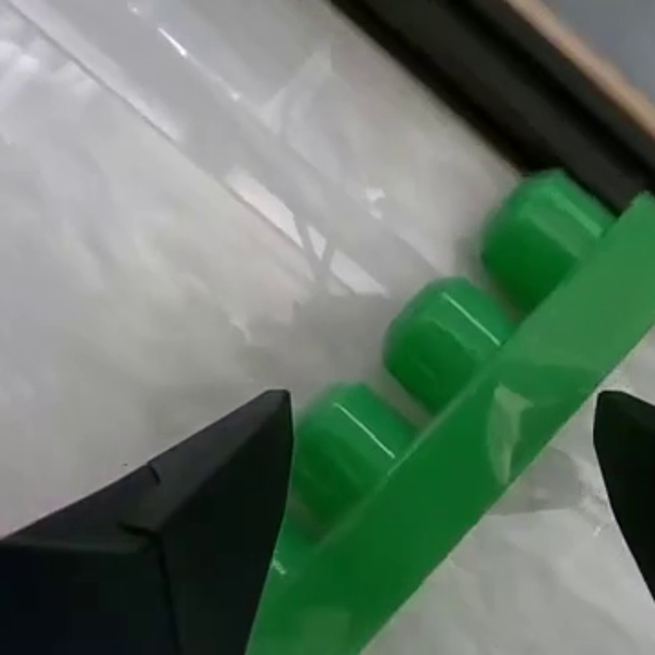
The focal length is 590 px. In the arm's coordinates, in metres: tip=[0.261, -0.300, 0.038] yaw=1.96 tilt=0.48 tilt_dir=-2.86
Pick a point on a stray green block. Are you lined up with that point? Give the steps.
Stray green block: pixel (399, 484)
Going straight down, the gripper lands at: (438, 426)
Offset right in the picture ~ -0.008 m
Offset up in the picture ~ -0.012 m
Picture right, in the arm's axes = (cos(yaw), sin(yaw)) = (cos(1.96), sin(1.96)) = (-0.379, 0.925)
Picture up, in the arm's axes = (-sin(yaw), cos(yaw)) = (-0.925, -0.379)
Move = offset right * picture right + offset up * picture up = -0.008 * (-0.379, 0.925) + (-0.012) * (-0.925, -0.379) = (0.014, -0.003) m
Goal = tip + move = (0.261, -0.300) + (0.014, -0.003) = (0.275, -0.303) m
Length of the move = sqrt(0.014**2 + (-0.003)**2) = 0.014 m
Lined up (within 0.02 m)? 0.014 < 0.02, so yes
